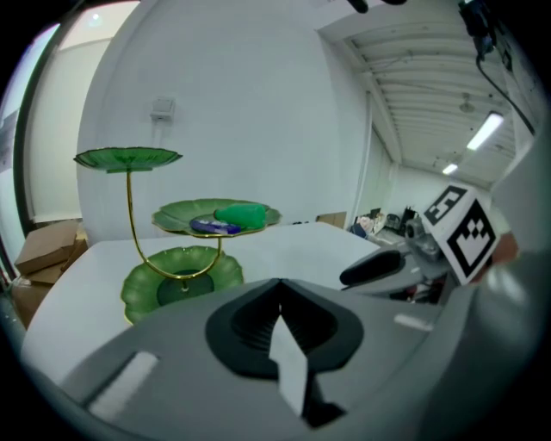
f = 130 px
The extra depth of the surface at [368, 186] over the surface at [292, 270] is 77.8 inches.
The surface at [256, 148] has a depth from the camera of 23.9 inches.
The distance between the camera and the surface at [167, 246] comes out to 13.8 inches.
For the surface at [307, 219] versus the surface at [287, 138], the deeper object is the surface at [307, 219].
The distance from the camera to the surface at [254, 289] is 3.3 inches.
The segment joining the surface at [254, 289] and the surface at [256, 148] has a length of 26.0 inches.
